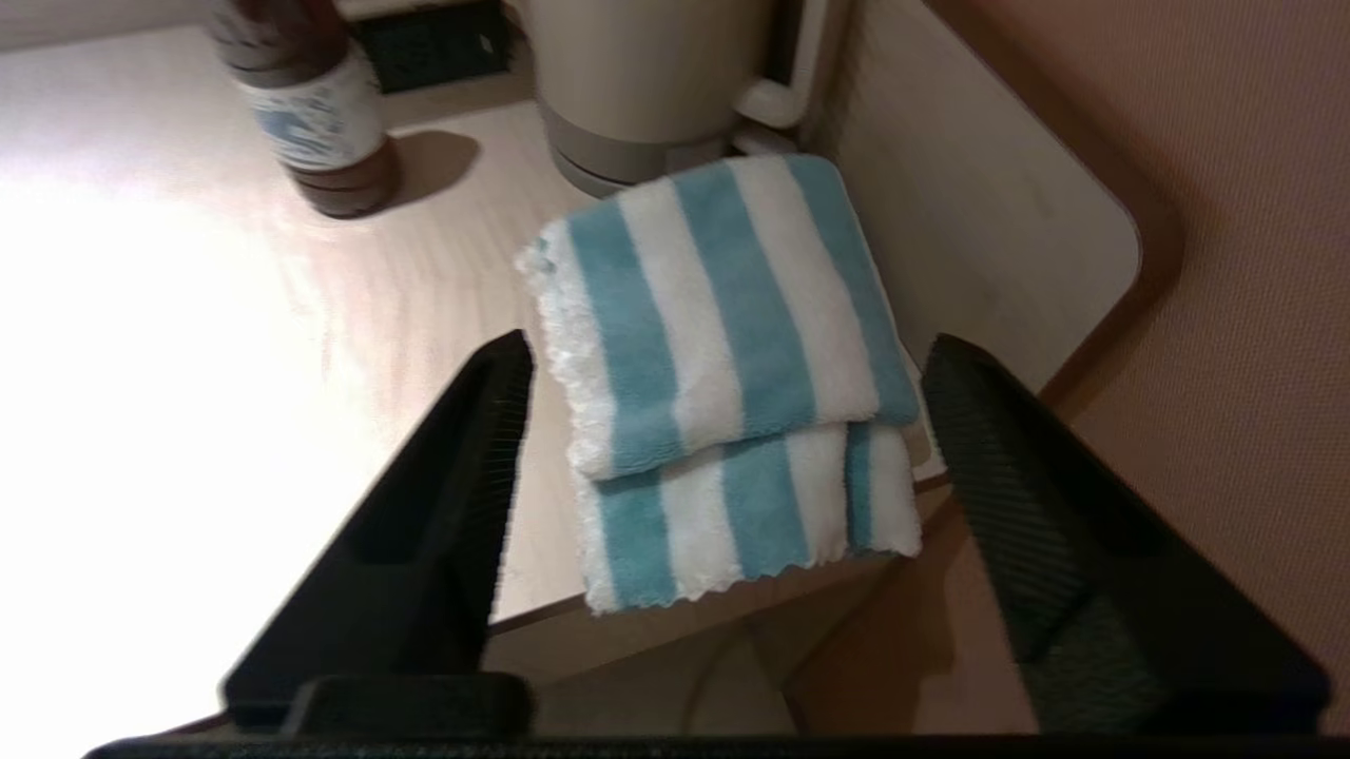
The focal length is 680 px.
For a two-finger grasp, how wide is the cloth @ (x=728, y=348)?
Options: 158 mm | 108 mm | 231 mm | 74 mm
158 mm
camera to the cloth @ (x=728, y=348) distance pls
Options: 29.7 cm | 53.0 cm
29.7 cm
